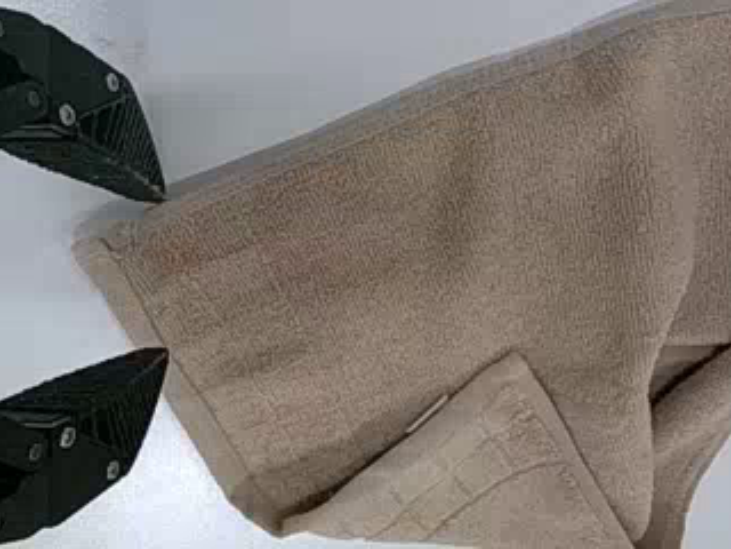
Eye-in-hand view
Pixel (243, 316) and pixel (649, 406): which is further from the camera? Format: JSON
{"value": "pixel (649, 406)"}
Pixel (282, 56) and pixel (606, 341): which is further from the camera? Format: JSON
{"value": "pixel (606, 341)"}
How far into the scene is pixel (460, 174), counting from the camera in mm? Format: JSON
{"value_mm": 216}
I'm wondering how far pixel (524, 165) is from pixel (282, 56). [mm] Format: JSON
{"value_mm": 113}
